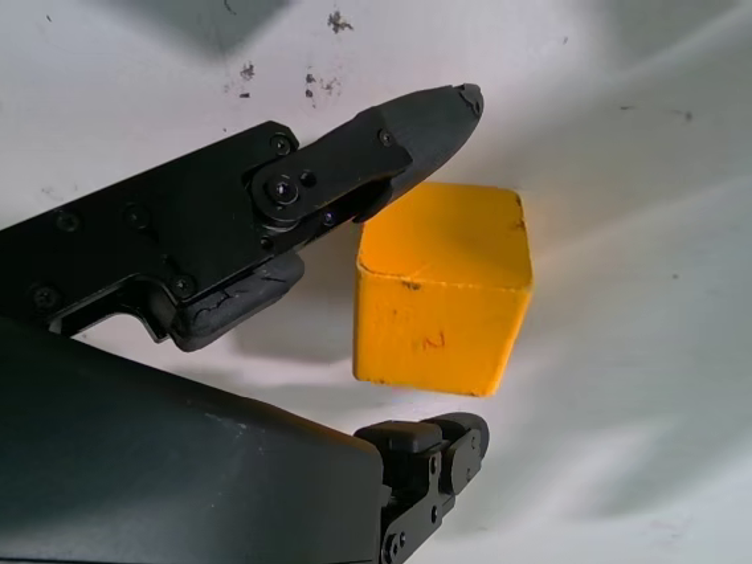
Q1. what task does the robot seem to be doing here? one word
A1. Grasping

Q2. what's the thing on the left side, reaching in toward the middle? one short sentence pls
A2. It's a black robotic gripper with two jointed fingers.

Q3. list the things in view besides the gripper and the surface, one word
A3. Block

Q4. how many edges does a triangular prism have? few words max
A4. Nine edges

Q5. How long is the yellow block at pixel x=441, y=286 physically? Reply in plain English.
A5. Roughly 65 millimeters at its longest.

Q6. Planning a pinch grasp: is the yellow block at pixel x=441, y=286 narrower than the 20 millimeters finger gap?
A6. No

